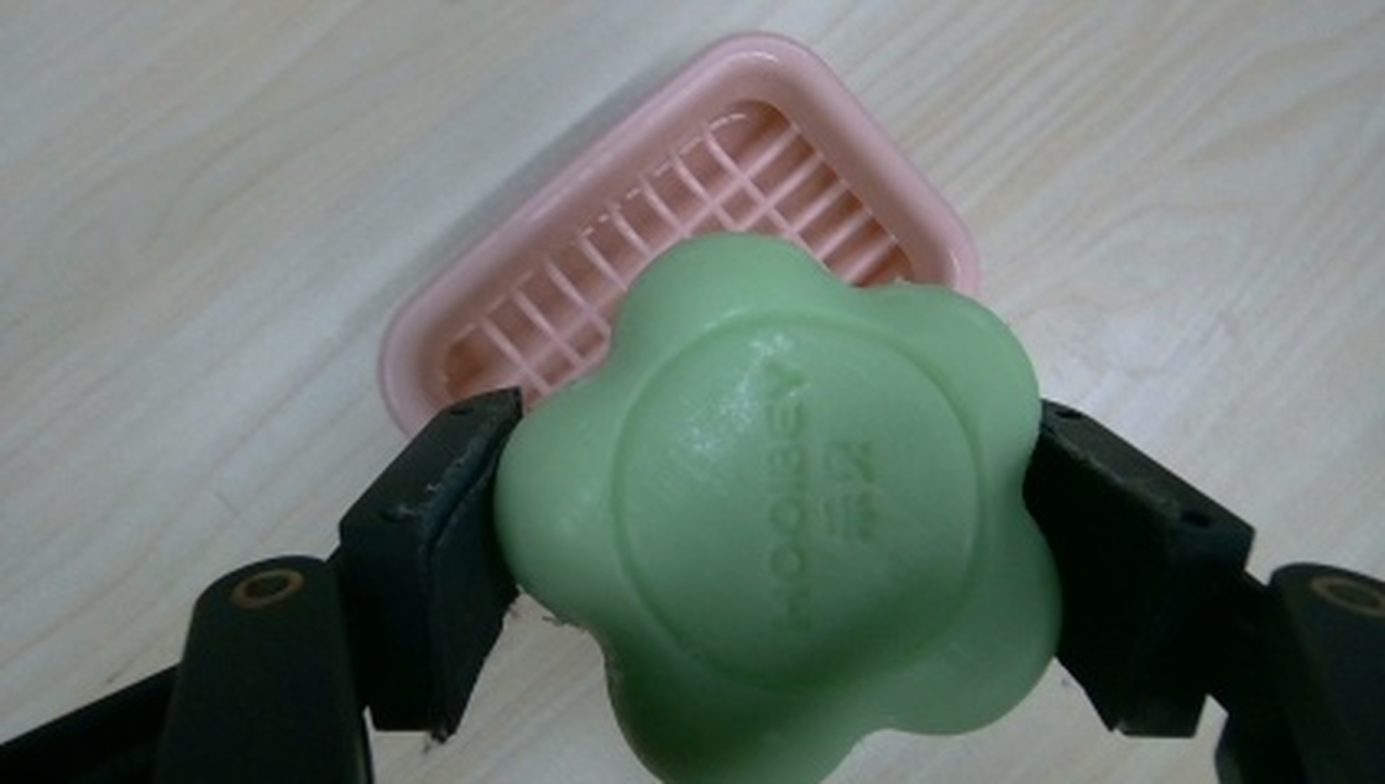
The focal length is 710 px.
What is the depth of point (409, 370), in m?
0.149
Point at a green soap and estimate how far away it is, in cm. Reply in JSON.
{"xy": [762, 517], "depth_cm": 7.4}
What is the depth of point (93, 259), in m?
0.172
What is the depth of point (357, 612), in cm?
6.8
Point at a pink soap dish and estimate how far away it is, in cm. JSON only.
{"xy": [752, 151], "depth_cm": 17.9}
